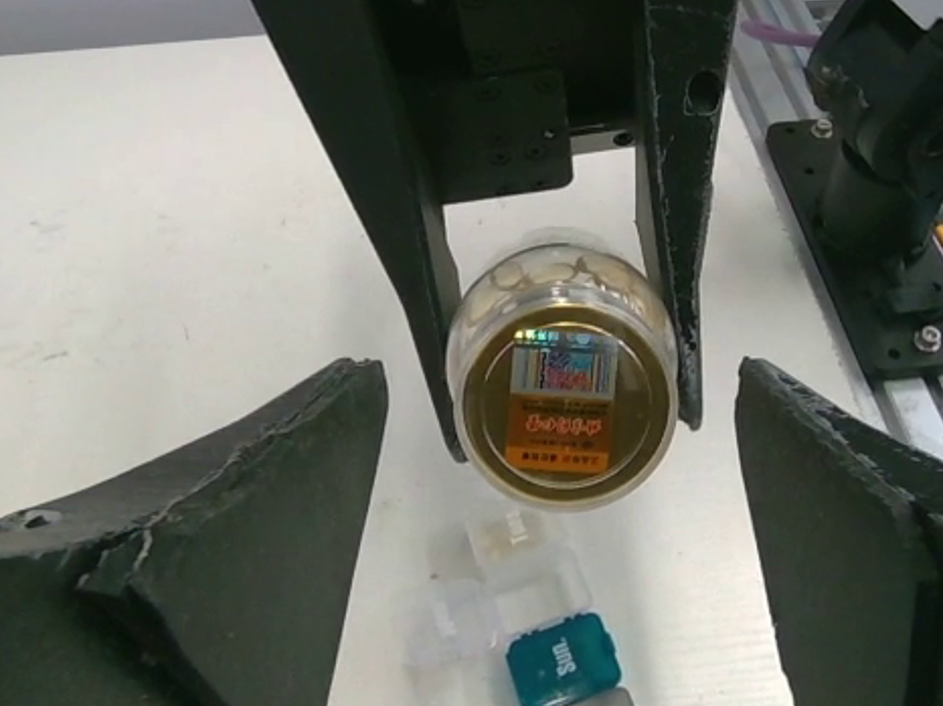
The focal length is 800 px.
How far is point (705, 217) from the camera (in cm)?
18.3
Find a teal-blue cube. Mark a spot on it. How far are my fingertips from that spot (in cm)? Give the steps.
Where the fingertips would meet: pixel (555, 379), depth ≈ 14.9 cm
Teal-blue cube: pixel (561, 664), depth ≈ 29.9 cm
Forward = object depth − fingertip depth = 29.9 − 14.9 = 15.0 cm
Right of the fingertips ≈ 0.2 cm
Down from the fingertips ≈ 12.7 cm
Distance = √(forward² + right² + down²) = √(15.0² + 0.2² + 12.7²) = 19.7 cm
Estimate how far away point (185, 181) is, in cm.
50.3
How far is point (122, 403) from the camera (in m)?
0.40
